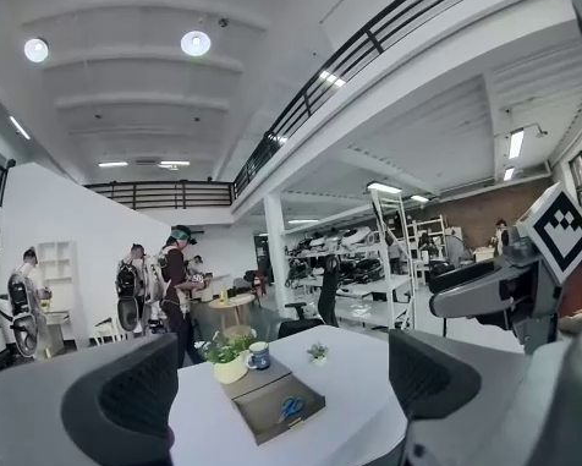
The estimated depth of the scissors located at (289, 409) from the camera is 0.41 m.
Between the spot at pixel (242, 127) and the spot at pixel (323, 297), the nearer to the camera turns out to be the spot at pixel (323, 297).
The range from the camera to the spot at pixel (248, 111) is 4.42 m.
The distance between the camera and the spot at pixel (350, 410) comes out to 0.38 m.
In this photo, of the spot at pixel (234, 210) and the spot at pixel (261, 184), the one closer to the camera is the spot at pixel (261, 184).
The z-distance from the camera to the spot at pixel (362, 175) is 3.72 m.
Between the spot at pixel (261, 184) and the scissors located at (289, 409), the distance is 3.46 m.
